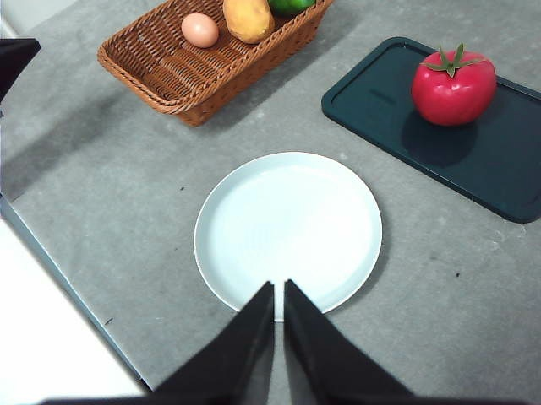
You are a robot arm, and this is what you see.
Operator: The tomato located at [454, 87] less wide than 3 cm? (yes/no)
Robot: no
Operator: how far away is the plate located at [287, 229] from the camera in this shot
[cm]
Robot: 39.0 cm
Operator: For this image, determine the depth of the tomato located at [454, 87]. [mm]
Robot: 376 mm
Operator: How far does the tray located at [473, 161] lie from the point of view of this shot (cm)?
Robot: 39.7 cm
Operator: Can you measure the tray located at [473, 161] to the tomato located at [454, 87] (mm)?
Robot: 80 mm
